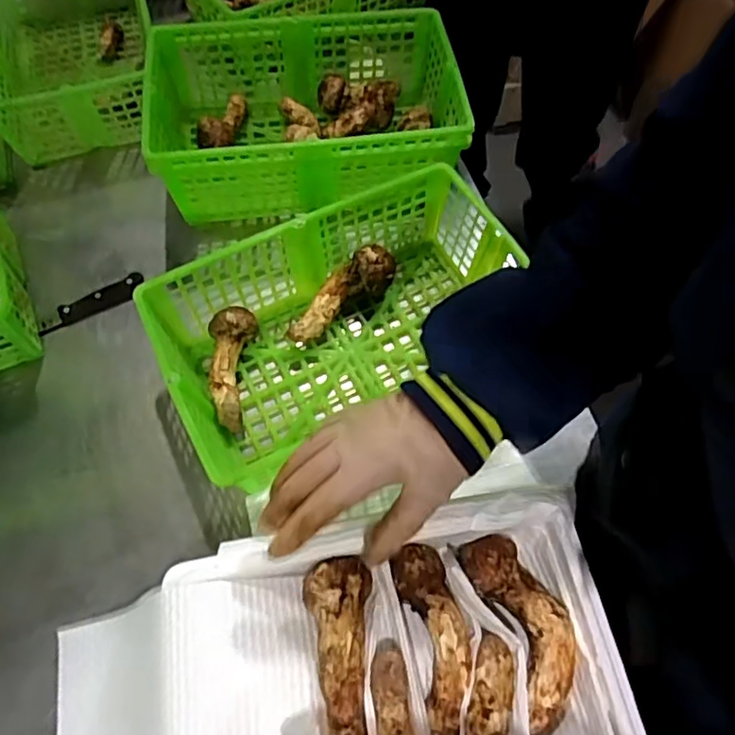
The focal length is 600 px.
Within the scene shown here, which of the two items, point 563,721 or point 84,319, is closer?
point 563,721

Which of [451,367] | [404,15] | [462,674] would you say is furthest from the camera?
[404,15]

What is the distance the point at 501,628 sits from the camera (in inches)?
16.50

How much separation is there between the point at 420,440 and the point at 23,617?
40.5cm

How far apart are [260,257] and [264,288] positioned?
39 millimetres

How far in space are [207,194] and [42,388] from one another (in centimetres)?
26.6

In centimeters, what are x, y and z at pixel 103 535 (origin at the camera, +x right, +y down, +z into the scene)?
(-24.6, 15.6, 55.5)

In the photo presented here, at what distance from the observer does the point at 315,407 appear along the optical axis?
604 mm

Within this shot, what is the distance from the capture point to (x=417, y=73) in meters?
0.748

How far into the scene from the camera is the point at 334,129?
706 millimetres

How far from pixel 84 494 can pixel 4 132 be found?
1.460ft

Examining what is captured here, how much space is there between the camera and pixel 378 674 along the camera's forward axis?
0.396 meters

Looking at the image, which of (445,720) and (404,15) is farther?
(404,15)

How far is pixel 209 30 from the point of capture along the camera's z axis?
2.219 feet

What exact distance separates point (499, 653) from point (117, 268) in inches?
21.68

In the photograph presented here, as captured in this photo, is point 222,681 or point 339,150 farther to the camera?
point 339,150

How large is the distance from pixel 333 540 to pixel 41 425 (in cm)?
35.0

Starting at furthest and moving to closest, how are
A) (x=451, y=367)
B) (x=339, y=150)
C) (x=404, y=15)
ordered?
1. (x=404, y=15)
2. (x=339, y=150)
3. (x=451, y=367)

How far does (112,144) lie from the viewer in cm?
74.7

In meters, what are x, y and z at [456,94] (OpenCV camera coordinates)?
(0.095, -0.291, 0.636)

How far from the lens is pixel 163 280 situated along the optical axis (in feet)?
1.821

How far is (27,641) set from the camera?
1.678ft

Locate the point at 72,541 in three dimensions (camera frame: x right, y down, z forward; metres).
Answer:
(-0.274, 0.162, 0.553)
